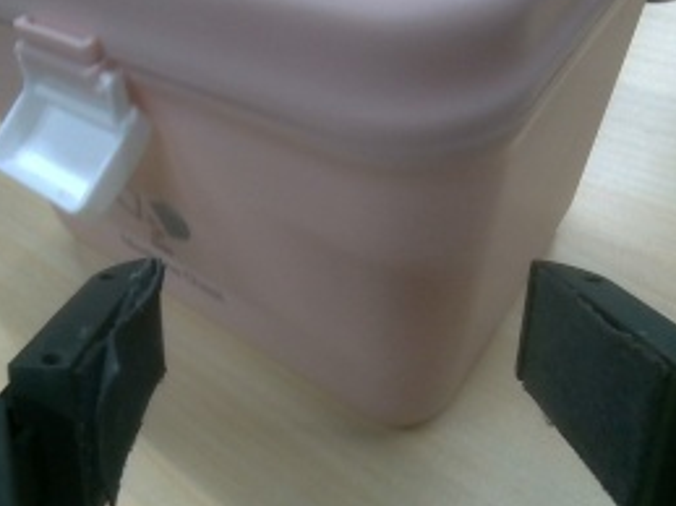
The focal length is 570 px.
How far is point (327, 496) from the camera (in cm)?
18.7
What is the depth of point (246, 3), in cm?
10.8
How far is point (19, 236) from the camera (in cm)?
29.0
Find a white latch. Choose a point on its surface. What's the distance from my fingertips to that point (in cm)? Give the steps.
Where the fingertips would meet: at (333, 299), depth ≈ 11.2 cm
White latch: at (69, 144), depth ≈ 15.6 cm
Forward = object depth - fingertip depth = 15.6 - 11.2 = 4.4 cm
Right of the fingertips ≈ -6.9 cm
Down from the fingertips ≈ -3.9 cm
Distance = √(forward² + right² + down²) = √(4.4² + (-6.9)² + (-3.9)²) = 9.1 cm
